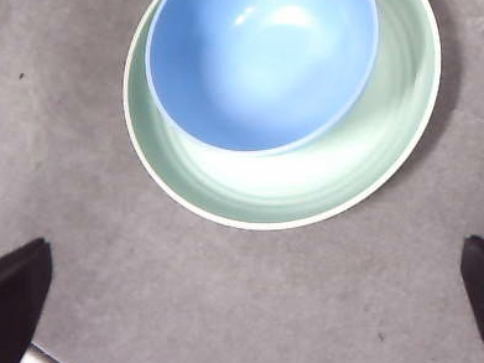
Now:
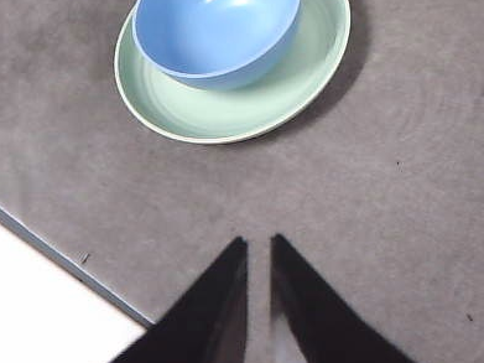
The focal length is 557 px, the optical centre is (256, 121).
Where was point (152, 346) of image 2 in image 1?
on the gripper
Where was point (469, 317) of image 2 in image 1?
[382, 335]
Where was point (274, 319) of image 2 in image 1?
on the gripper
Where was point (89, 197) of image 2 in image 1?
out of view
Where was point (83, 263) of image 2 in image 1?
out of view
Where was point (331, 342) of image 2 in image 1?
on the gripper
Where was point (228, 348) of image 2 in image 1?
on the gripper
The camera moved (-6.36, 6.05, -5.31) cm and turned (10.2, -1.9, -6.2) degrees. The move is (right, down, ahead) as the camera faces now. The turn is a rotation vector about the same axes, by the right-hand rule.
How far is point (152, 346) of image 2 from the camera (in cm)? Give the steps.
Same point in image 1: it moves with the camera, so can't triangulate
Depth ≈ 7.9 cm
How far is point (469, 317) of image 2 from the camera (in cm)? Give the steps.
Same point in image 1: (382, 335)
Lens distortion: small
Without the rotation = (382, 335) rotated by (-10.2, 1.9, 6.2) degrees = (382, 476)
Parallax in y = 476 − 317 = 159 px
Pixels from centre = 476 − 121 = 355 px
Depth = (focal length × move down − pixels from centre × move ahead) / parallax = (557 × 6.05 − 355 × (-5.31)) / 159 = (3369.85 − (-1885.05)) / 159 = 5254.9 / 159 = 33.0 cm
